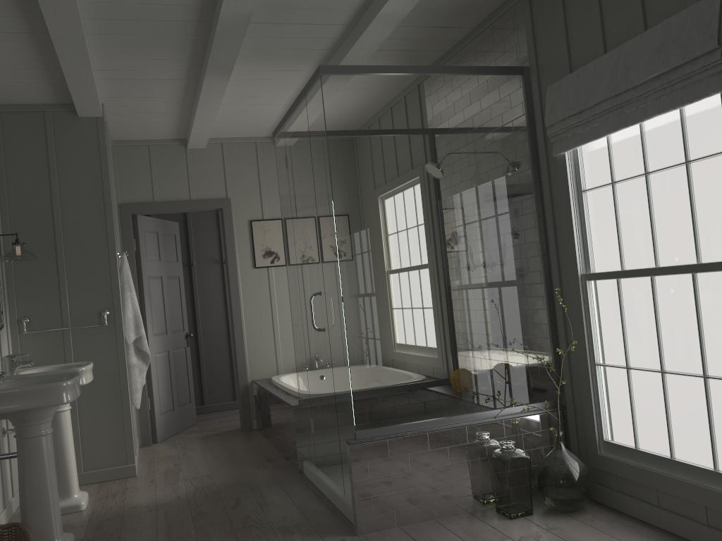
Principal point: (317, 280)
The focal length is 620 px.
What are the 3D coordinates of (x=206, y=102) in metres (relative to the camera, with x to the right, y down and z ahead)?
(-0.81, -1.30, 4.56)

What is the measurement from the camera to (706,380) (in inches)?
100.0

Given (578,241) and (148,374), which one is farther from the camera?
(148,374)

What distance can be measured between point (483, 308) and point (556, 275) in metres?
0.44

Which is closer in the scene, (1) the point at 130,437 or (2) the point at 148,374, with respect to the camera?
(1) the point at 130,437

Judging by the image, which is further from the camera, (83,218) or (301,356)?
(83,218)

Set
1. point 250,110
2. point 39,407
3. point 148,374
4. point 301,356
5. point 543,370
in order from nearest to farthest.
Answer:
point 39,407 → point 543,370 → point 301,356 → point 250,110 → point 148,374

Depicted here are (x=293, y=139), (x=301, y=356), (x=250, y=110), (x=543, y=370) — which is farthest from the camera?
(x=250, y=110)

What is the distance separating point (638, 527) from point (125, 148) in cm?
489

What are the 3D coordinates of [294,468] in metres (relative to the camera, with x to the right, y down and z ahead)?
(-0.16, 1.32, 4.39)

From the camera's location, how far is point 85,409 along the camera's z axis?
4.53 m

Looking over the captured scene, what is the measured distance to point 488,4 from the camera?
11.8 ft

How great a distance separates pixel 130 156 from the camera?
18.7 ft

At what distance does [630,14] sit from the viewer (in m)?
2.74

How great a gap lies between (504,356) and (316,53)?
2274mm

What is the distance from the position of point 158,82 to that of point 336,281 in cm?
214

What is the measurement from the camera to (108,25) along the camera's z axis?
3.42 m

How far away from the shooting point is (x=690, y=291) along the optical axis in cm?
258

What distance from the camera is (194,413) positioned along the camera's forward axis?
6.42 m

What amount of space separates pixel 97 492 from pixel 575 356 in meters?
3.20

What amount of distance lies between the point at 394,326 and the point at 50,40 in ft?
8.23

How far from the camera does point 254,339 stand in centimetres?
591

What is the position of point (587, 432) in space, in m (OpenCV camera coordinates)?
(1.40, 0.79, 3.23)
